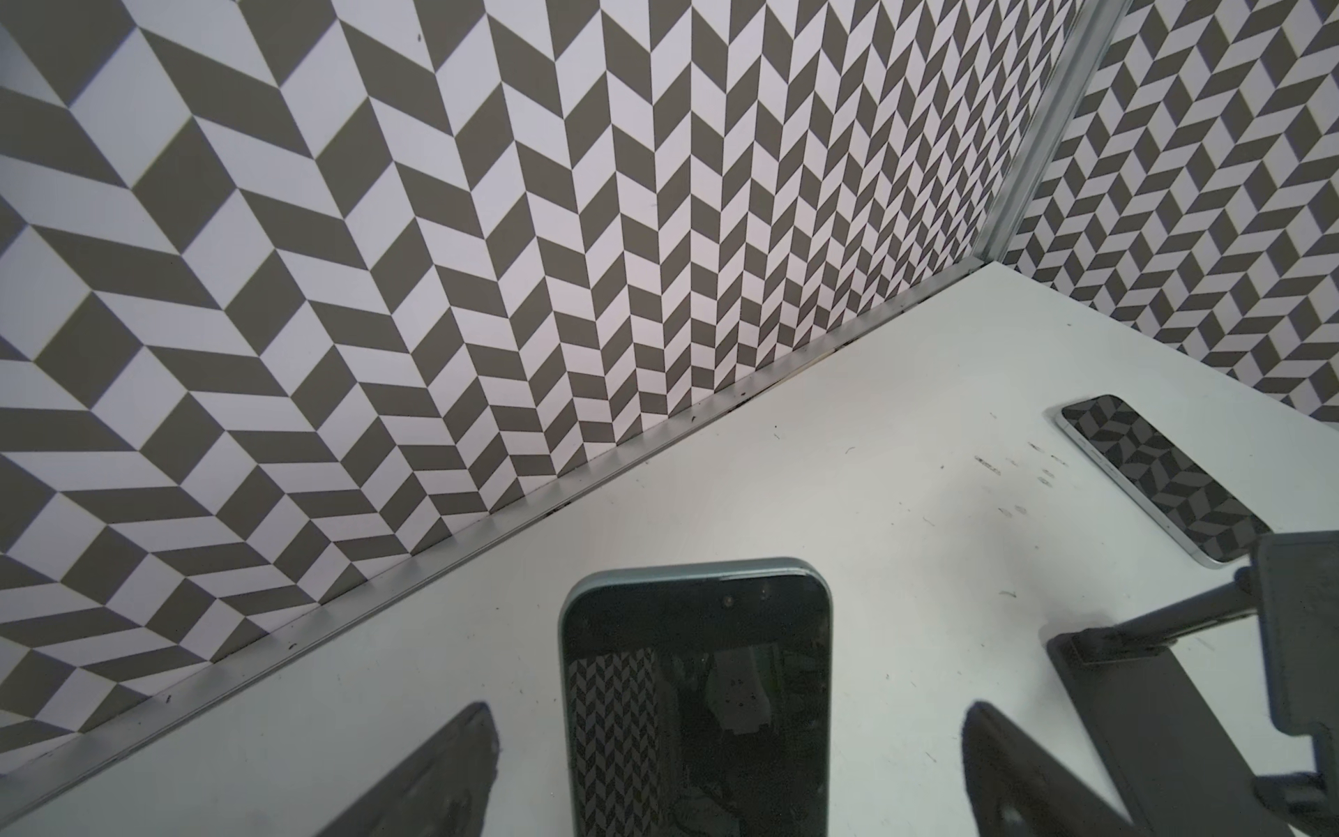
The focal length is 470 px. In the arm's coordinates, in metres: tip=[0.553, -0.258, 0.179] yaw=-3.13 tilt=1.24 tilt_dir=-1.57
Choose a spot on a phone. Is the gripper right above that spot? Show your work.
Phone: at (696, 696)
Going straight down, the gripper lands at: (692, 831)
Gap right in the picture ≈ -0.002 m
Gap up in the picture ≈ 0.015 m
Picture right, in the arm's axes = (cos(yaw), sin(yaw)) = (cos(-3.13), sin(-3.13)) = (-1.000, -0.012)
Picture up, in the arm's axes = (-sin(yaw), cos(yaw)) = (0.012, -1.000)
Move = gap right × picture right + gap up × picture up = -0.002 × (-1.000, -0.012) + 0.015 × (0.012, -1.000) = (0.002, -0.015) m
New position = tip + move = (0.553, -0.258) + (0.002, -0.015) = (0.555, -0.273) m
Length of the move = √(0.002² + (-0.015)²) = 0.015 m
Lined up (within 0.02 m)? 0.015 < 0.02, so yes
